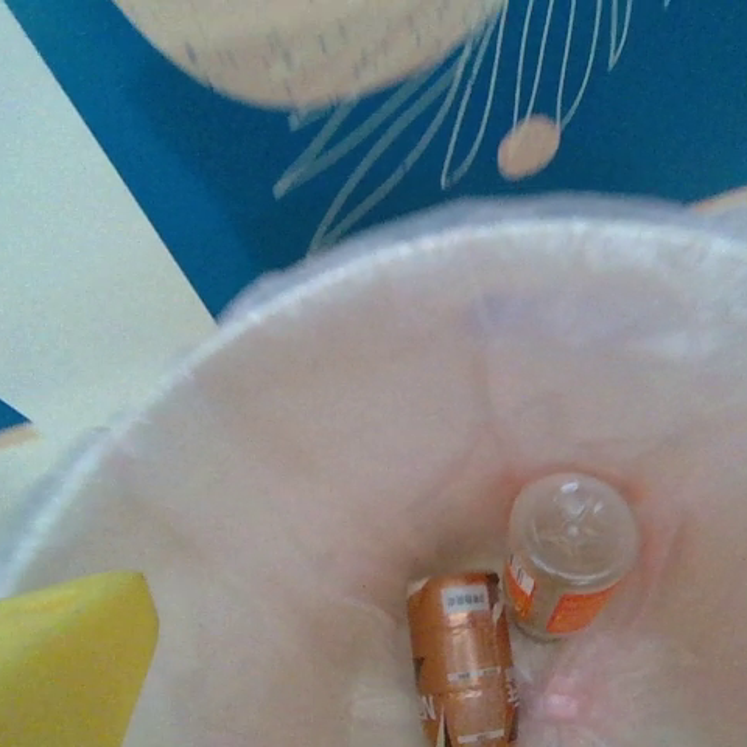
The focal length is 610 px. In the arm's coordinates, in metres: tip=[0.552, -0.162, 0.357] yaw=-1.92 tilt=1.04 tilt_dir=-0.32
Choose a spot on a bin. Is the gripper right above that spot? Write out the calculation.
Bin: pixel (738, 366)
Where the gripper would land: (488, 730)
Gap right in the picture: about 0.081 m
Gap up in the picture: about 0.079 m
Picture right, in the arm's axes = (cos(yaw), sin(yaw)) = (cos(-1.92), sin(-1.92)) = (-0.342, -0.940)
Picture up, in the arm's axes = (-sin(yaw), cos(yaw)) = (0.940, -0.342)
Move = gap right * picture right + gap up * picture up = 0.081 * (-0.342, -0.940) + 0.079 * (0.940, -0.342) = (0.047, -0.103) m
New position = tip + move = (0.552, -0.162) + (0.047, -0.103) = (0.599, -0.265) m
Distance to move = sqrt(0.047^2 + (-0.103)^2) = 0.113 m
Lined up (within 0.02 m)? 0.113 >= 0.02, so no
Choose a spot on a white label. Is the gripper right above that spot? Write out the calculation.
White label: pixel (458, 598)
Where the gripper would land: (488, 730)
Gap right in the picture: about -0.014 m
Gap up in the picture: about 0.065 m
Picture right, in the arm's axes = (cos(yaw), sin(yaw)) = (cos(-1.92), sin(-1.92)) = (-0.342, -0.940)
Picture up, in the arm's axes = (-sin(yaw), cos(yaw)) = (0.940, -0.342)
Move = gap right * picture right + gap up * picture up = -0.014 * (-0.342, -0.940) + 0.065 * (0.940, -0.342) = (0.066, -0.009) m
New position = tip + move = (0.552, -0.162) + (0.066, -0.009) = (0.618, -0.171) m
Distance to move = sqrt(0.066^2 + (-0.009)^2) = 0.067 m
Lined up (within 0.02 m)? 0.067 >= 0.02, so no
